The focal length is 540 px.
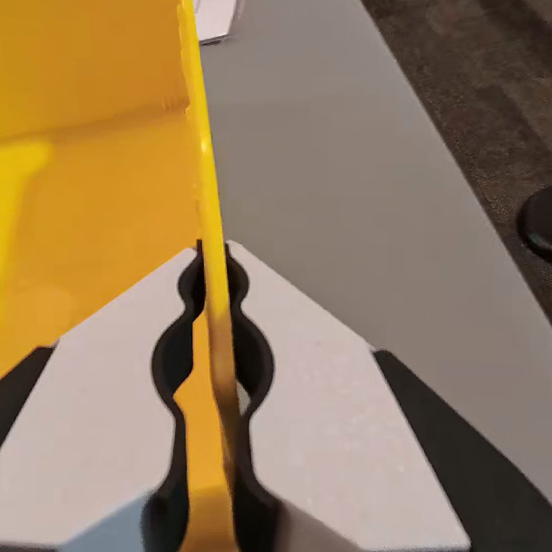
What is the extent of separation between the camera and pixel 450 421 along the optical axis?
84 millimetres

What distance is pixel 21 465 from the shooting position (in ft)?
0.226

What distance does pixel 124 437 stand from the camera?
75 millimetres

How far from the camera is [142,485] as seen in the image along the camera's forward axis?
68 mm

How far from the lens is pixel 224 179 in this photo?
30.1 centimetres
